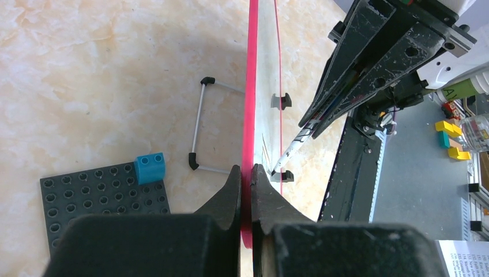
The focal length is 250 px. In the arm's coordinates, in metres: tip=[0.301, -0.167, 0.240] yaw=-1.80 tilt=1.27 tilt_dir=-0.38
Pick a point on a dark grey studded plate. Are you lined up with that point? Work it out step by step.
Dark grey studded plate: at (99, 190)
Spot straight below the gripper: (175, 205)
Error right in the picture ≈ -0.093 m
Error up in the picture ≈ 0.011 m
Picture right, in the arm's axes = (cos(yaw), sin(yaw)) = (cos(-1.80), sin(-1.80)) = (-0.227, -0.974)
Picture up, in the arm's axes = (-sin(yaw), cos(yaw)) = (0.974, -0.227)
Move = error right · picture right + error up · picture up = -0.093 · (-0.227, -0.974) + 0.011 · (0.974, -0.227) = (0.032, 0.088) m
Target = tip + move = (0.301, -0.167) + (0.032, 0.088) = (0.333, -0.079) m
Distance to move = √(0.032² + 0.088²) = 0.094 m
Lined up (within 0.02 m)? 0.094 ≥ 0.02, so no
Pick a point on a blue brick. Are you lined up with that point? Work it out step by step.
Blue brick: at (150, 167)
Spot straight below the gripper: (175, 205)
Error right in the picture ≈ -0.042 m
Error up in the picture ≈ 0.039 m
Picture right, in the arm's axes = (cos(yaw), sin(yaw)) = (cos(-1.80), sin(-1.80)) = (-0.227, -0.974)
Picture up, in the arm's axes = (-sin(yaw), cos(yaw)) = (0.974, -0.227)
Move = error right · picture right + error up · picture up = -0.042 · (-0.227, -0.974) + 0.039 · (0.974, -0.227) = (0.048, 0.032) m
Target = tip + move = (0.301, -0.167) + (0.048, 0.032) = (0.349, -0.135) m
Distance to move = √(0.048² + 0.032²) = 0.058 m
Lined up (within 0.02 m)? 0.058 ≥ 0.02, so no
